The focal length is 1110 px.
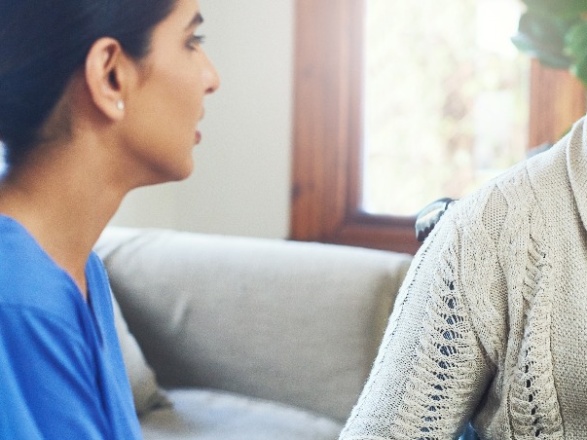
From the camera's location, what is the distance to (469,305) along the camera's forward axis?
135cm

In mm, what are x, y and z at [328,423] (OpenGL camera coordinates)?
(78, -451, -2471)

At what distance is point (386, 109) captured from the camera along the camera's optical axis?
4126 millimetres

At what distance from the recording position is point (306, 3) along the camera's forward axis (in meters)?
4.07

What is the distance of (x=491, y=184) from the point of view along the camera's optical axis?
144 cm

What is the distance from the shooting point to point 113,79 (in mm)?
1047

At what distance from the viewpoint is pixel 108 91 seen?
1.04 meters

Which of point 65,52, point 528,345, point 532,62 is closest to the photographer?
point 65,52

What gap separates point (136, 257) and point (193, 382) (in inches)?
13.9

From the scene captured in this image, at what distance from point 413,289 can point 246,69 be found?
115 inches

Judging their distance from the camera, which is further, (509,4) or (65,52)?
(509,4)

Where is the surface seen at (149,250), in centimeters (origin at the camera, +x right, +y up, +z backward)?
(-36, -8, -282)

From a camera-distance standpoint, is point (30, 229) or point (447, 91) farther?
point (447, 91)

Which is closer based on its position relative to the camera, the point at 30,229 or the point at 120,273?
the point at 30,229

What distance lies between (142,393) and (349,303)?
0.50 m

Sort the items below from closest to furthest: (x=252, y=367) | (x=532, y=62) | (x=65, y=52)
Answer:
1. (x=65, y=52)
2. (x=252, y=367)
3. (x=532, y=62)

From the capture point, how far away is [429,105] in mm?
4054

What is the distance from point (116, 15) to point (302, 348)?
1.60 metres

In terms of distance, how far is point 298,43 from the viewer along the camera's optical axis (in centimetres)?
411

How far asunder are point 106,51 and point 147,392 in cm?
153

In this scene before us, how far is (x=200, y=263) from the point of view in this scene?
8.91 feet

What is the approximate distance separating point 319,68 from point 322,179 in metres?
0.41

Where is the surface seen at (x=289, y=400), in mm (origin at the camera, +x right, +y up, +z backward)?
(-8, -412, -2555)
